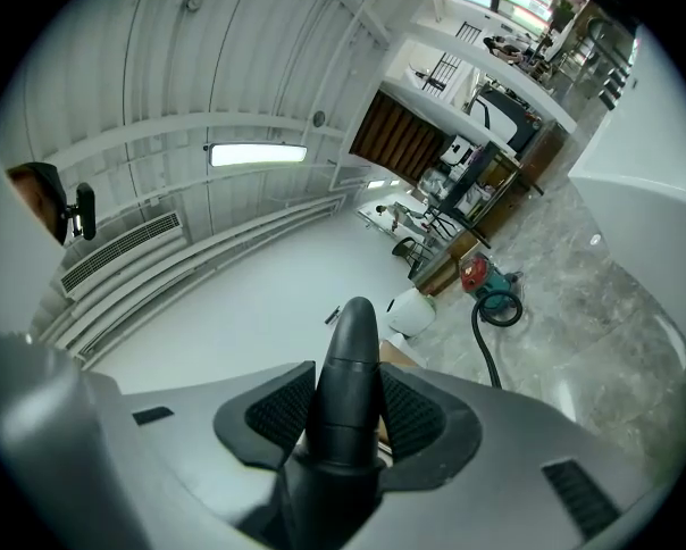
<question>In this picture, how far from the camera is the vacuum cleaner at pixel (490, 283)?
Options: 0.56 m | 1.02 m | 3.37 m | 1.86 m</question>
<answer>1.02 m</answer>
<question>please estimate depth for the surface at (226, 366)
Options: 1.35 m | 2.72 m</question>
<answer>1.35 m</answer>
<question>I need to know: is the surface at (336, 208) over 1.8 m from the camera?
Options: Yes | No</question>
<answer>Yes</answer>
